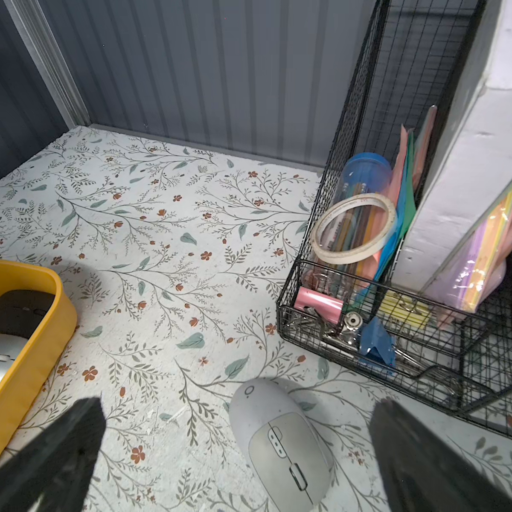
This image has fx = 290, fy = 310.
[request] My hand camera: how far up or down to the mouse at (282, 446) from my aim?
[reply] Down by 159 mm.
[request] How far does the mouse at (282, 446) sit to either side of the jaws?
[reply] Right by 34 mm.
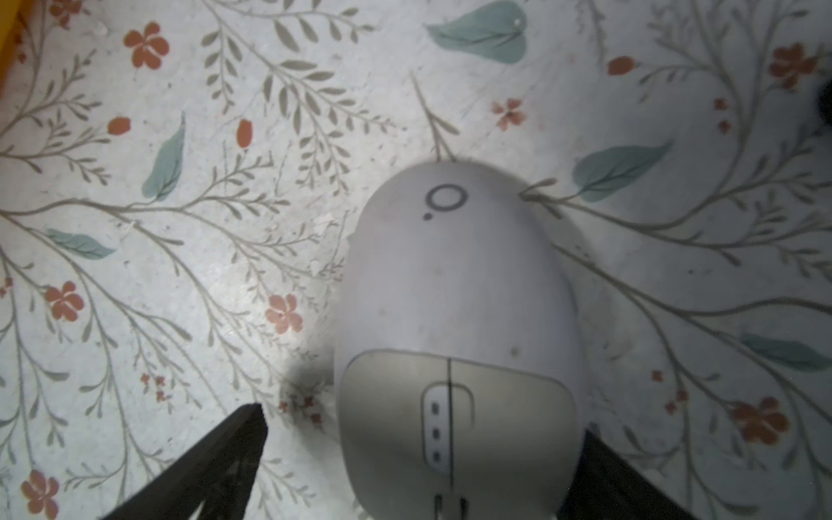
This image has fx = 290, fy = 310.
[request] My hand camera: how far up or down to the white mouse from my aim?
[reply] Up by 34 mm.
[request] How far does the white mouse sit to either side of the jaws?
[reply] Right by 13 mm.
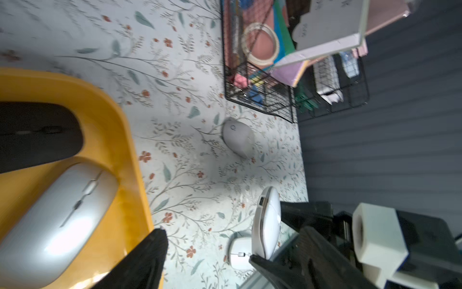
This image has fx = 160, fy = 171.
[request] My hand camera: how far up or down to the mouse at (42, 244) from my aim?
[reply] Down by 51 mm.
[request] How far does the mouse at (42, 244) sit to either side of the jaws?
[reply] Left by 167 mm.
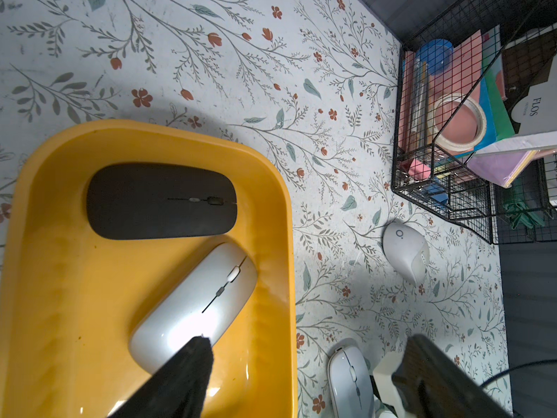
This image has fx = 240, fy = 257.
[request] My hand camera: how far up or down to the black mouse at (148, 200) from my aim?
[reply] Up by 12 mm.
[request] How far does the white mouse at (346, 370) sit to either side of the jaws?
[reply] Right by 49 mm.
